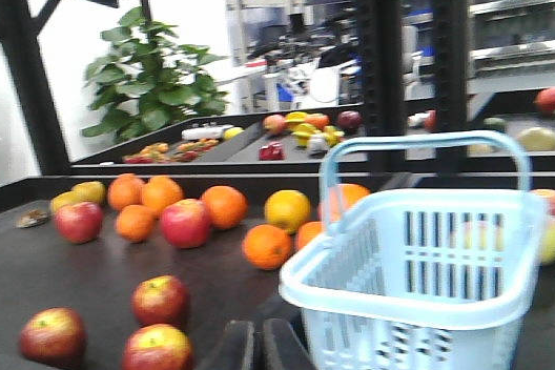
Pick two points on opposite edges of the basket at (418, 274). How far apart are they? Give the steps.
Actual span ~ 20.6 cm
Opposite edges: (310, 242), (528, 307)
Span in pixels = sqrt((528 - 310)**2 + (307 - 242)**2) = 227 px
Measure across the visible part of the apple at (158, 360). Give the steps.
Actual span ~ 7.2 cm
Opposite edges: (122, 360), (192, 360)
Span in pixels = 192 - 122 = 70 px
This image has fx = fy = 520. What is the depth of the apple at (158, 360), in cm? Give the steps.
Distance = focal length * actual span / span in pixels = 520 * 7.2 / 70 = 53.5 cm
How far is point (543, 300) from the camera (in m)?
0.64
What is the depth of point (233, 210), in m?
1.03
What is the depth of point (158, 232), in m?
1.12
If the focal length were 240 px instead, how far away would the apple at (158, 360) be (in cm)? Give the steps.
Distance = focal length * actual span / span in pixels = 240 * 7.2 / 70 = 24.7 cm
